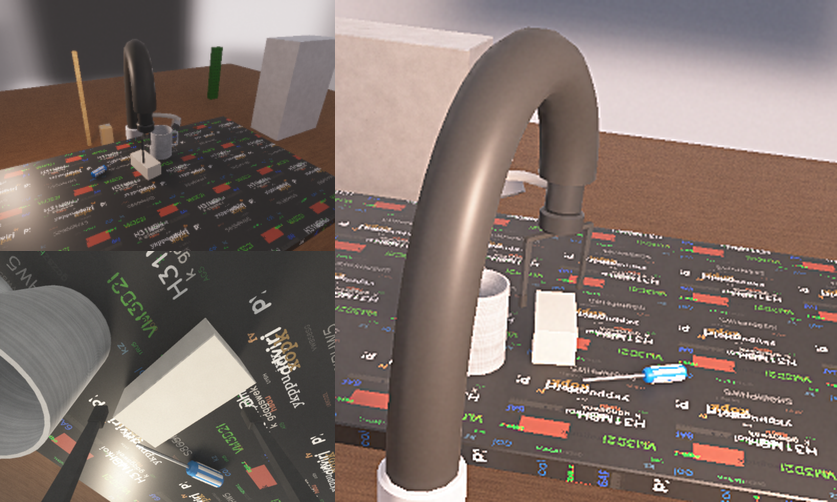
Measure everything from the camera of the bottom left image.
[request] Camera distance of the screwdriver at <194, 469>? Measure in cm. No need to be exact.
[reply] 27
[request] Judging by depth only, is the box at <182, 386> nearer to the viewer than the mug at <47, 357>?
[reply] Nope.
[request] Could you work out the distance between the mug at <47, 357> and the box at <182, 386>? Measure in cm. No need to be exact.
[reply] 10
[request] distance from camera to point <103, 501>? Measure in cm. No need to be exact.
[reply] 196
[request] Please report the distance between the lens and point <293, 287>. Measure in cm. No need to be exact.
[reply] 16
